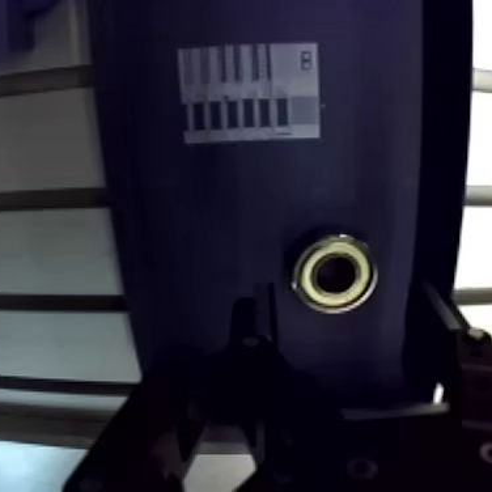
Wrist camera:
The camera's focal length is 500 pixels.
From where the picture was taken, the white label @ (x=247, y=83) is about 6.9 in away.
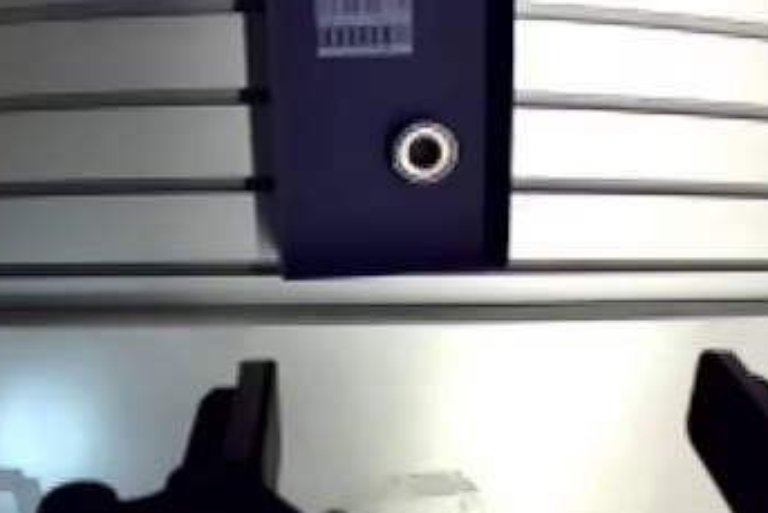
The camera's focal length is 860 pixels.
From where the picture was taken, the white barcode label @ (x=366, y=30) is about 17.3 in away.
